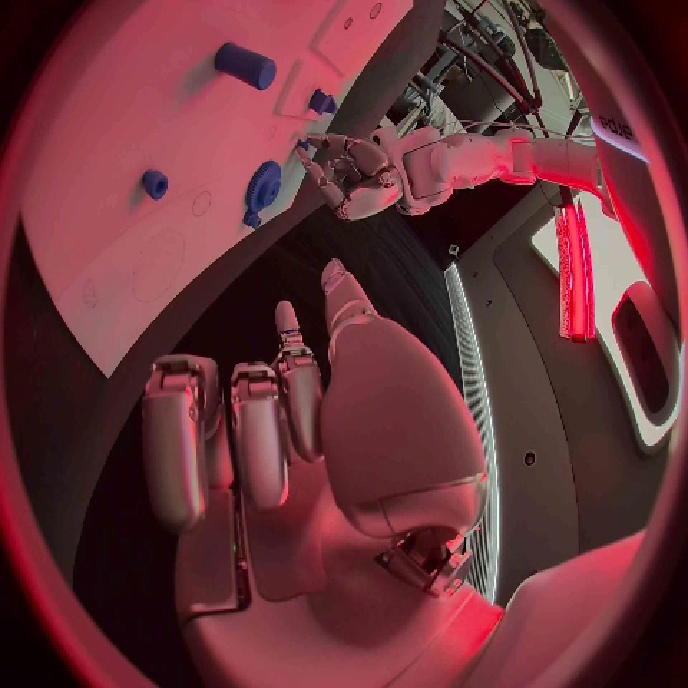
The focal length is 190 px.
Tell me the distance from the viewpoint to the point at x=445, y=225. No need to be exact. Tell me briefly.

Maybe 232 centimeters.

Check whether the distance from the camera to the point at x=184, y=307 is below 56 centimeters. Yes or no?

Yes

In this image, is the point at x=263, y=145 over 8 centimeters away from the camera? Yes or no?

Yes

